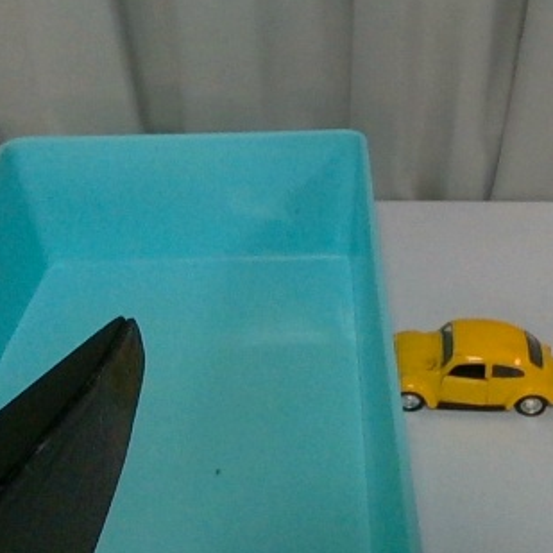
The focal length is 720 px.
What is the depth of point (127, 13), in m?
0.502
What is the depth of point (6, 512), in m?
0.068
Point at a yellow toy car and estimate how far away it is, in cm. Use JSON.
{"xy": [484, 364], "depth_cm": 38.9}
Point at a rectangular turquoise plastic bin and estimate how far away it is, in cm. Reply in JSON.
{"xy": [265, 480], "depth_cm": 36.2}
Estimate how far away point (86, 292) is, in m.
0.484
